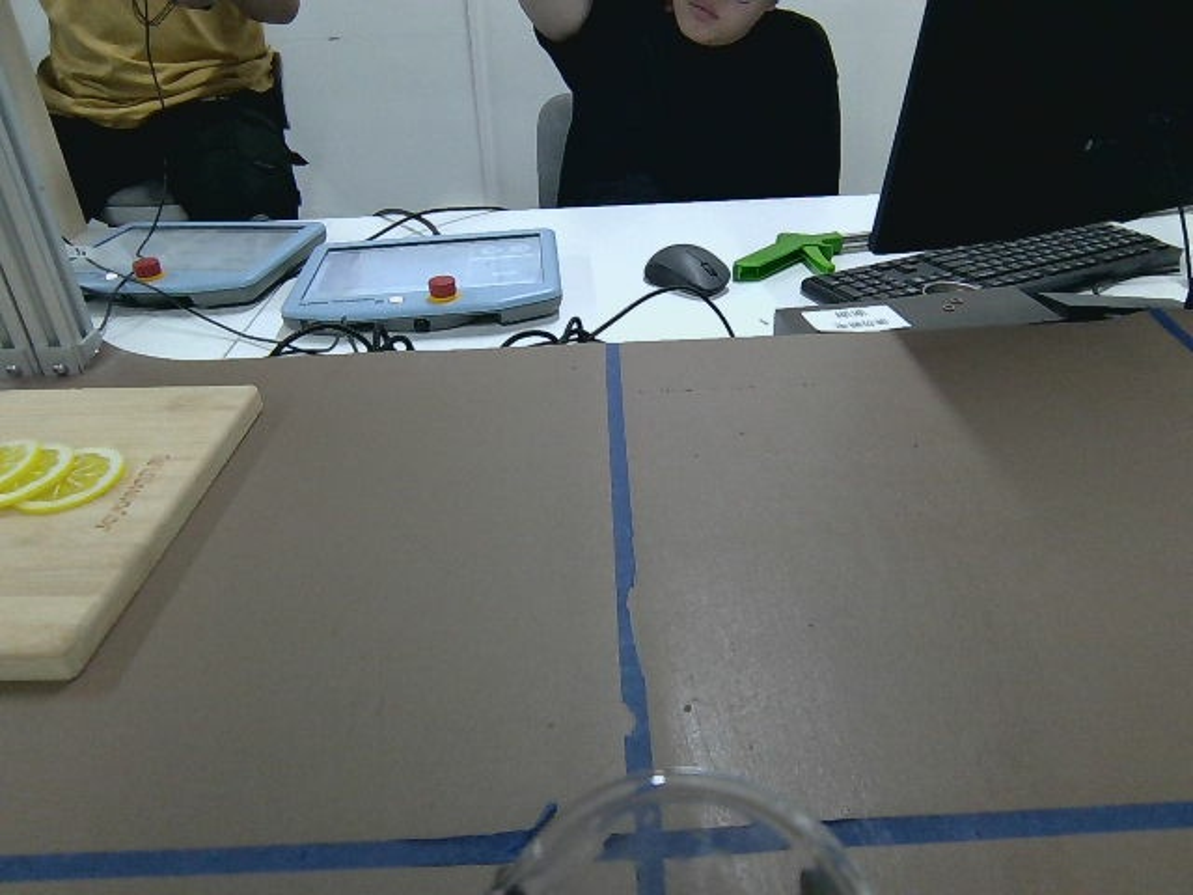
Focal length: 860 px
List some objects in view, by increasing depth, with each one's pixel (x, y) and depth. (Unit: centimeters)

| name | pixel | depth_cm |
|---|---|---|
| wooden cutting board | [66, 578] | 39.8 |
| yellow lemon slice | [92, 472] | 46.6 |
| yellow lemon slice | [15, 457] | 46.6 |
| yellow lemon slice | [51, 461] | 46.9 |
| black computer monitor | [1020, 118] | 63.5 |
| black computer mouse | [692, 267] | 96.7 |
| black keyboard | [1089, 256] | 96.7 |
| green clamp | [817, 252] | 102.0 |
| gray chair | [138, 202] | 151.1 |
| gray chair | [554, 118] | 155.4 |

